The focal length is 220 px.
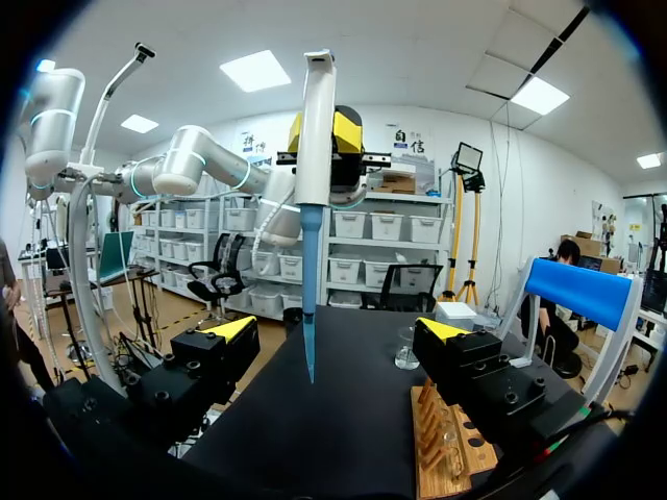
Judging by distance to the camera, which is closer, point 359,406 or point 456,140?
point 359,406

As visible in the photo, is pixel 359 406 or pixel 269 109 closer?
pixel 359 406

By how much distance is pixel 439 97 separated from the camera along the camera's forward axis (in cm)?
192.4

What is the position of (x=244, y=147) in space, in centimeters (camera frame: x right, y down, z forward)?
(-129.5, -133.1, 265.0)

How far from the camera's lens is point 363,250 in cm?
229.3

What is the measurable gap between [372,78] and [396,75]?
26.1 centimetres

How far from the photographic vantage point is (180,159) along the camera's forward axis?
0.40 metres

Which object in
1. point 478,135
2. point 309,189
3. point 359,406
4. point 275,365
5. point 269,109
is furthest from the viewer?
point 269,109

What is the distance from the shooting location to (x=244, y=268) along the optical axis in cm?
220.2

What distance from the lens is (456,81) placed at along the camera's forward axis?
5.078ft

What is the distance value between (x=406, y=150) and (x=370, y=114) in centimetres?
64.8

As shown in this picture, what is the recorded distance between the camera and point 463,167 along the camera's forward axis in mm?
1562

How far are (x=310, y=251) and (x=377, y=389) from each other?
35.0cm

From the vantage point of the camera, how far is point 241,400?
0.28m

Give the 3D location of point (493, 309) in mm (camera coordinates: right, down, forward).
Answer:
(1967, 842, 2177)

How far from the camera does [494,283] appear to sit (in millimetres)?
2173

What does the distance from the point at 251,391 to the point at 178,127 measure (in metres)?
4.08

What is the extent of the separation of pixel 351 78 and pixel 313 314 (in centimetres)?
246.3

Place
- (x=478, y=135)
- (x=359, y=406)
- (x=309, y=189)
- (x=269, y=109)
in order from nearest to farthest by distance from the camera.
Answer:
1. (x=309, y=189)
2. (x=359, y=406)
3. (x=478, y=135)
4. (x=269, y=109)

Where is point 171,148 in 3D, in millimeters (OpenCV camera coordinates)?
(-424, -242, 402)

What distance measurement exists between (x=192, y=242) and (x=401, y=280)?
2491 millimetres

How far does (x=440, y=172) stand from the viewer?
2.24m

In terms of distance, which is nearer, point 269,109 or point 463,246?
point 463,246
